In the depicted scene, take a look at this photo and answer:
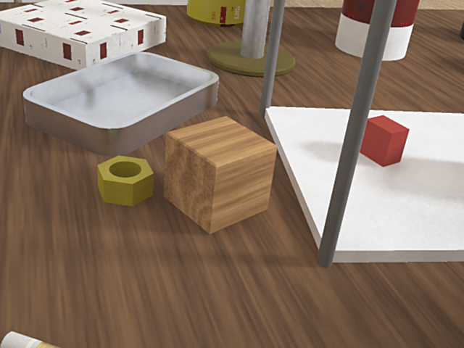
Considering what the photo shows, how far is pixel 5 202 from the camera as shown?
0.337m

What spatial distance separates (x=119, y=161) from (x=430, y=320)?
0.210 meters

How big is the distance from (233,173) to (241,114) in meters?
0.174

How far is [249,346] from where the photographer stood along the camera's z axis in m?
0.258

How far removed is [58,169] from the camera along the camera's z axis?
37.6cm

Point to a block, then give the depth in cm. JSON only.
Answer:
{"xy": [383, 141], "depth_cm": 39.9}

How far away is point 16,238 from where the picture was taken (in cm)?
30.9

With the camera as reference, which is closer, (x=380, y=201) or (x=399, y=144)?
(x=380, y=201)

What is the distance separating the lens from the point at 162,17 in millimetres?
616

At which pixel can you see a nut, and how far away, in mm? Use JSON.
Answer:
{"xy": [125, 186], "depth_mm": 339}

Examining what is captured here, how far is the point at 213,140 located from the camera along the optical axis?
330 mm

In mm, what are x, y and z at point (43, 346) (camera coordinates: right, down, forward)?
(-81, 74, 233)

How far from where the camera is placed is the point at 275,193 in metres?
0.376

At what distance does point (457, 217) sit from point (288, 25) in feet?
1.520

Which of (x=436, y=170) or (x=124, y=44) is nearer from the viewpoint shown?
(x=436, y=170)

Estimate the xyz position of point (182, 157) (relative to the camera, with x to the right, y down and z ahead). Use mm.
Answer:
(-30, -10, 328)

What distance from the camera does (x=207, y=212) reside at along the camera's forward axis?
32.3cm

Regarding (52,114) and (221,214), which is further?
(52,114)

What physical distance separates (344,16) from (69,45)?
330mm
